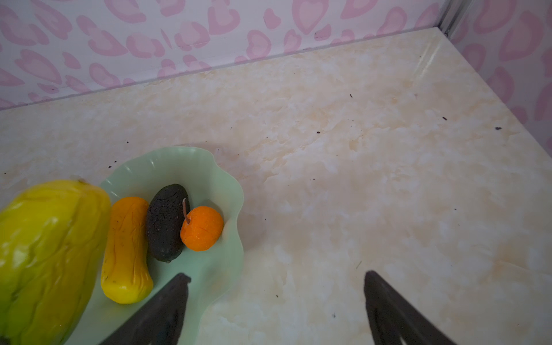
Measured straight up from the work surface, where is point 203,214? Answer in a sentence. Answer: It's 4.5 centimetres up.
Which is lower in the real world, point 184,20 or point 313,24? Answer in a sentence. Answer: Point 313,24 is lower.
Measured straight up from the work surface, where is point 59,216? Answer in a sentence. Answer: It's 17.7 centimetres up.
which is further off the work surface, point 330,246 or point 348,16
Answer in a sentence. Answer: Point 348,16 is higher.
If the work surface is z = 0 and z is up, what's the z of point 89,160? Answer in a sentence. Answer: Its height is 0.0 centimetres.
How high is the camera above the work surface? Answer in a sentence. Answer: The camera is at 26.1 centimetres.
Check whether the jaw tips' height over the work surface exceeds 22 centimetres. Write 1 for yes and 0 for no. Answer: 0.
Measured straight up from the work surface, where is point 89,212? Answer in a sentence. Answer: Its height is 16.6 centimetres.
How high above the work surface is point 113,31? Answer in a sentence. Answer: Its height is 8.7 centimetres.
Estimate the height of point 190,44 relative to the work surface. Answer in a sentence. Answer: Its height is 3.8 centimetres.
